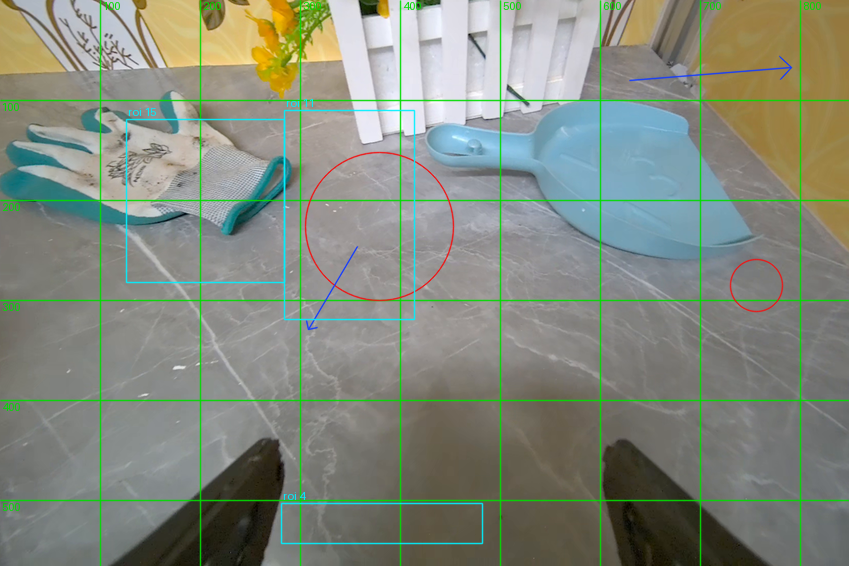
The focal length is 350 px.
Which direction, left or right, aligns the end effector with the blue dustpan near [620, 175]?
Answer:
right
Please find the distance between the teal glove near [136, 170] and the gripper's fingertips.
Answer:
29.4 cm
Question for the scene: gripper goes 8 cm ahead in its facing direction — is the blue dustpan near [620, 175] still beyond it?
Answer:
yes
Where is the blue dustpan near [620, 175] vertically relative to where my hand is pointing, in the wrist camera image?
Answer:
up 2.7 cm
